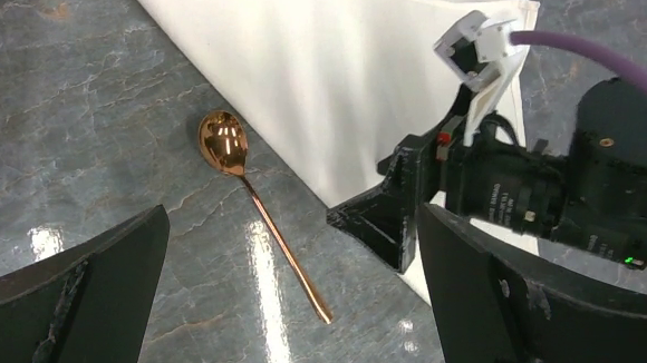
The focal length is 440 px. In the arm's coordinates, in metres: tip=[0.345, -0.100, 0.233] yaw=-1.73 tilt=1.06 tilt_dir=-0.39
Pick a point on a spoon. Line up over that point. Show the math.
Spoon: at (221, 136)
Where the gripper would land: (194, 219)
Gap right in the image: about 0.014 m
Gap up in the image: about 0.063 m
Image right, in the arm's axes = (cos(yaw), sin(yaw)) = (cos(-1.73), sin(-1.73)) = (-0.159, -0.987)
Image up, in the arm's axes = (-sin(yaw), cos(yaw)) = (0.987, -0.159)
Move = gap right * image right + gap up * image up = 0.014 * (-0.159, -0.987) + 0.063 * (0.987, -0.159) = (0.060, -0.024) m
Goal = tip + move = (0.345, -0.100) + (0.060, -0.024) = (0.405, -0.124) m
Distance to move = sqrt(0.060^2 + (-0.024)^2) = 0.065 m
Lined up already (within 0.02 m)? 0.065 >= 0.02, so no
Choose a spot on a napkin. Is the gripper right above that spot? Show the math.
Napkin: at (320, 56)
Where the gripper would land: (194, 219)
Gap right in the image: about 0.112 m
Gap up in the image: about 0.150 m
Image right, in the arm's axes = (cos(yaw), sin(yaw)) = (cos(-1.73), sin(-1.73)) = (-0.159, -0.987)
Image up, in the arm's axes = (-sin(yaw), cos(yaw)) = (0.987, -0.159)
Move = gap right * image right + gap up * image up = 0.112 * (-0.159, -0.987) + 0.150 * (0.987, -0.159) = (0.130, -0.134) m
Goal = tip + move = (0.345, -0.100) + (0.130, -0.134) = (0.475, -0.234) m
Distance to move = sqrt(0.130^2 + (-0.134)^2) = 0.187 m
Lined up (within 0.02 m)? 0.187 >= 0.02, so no
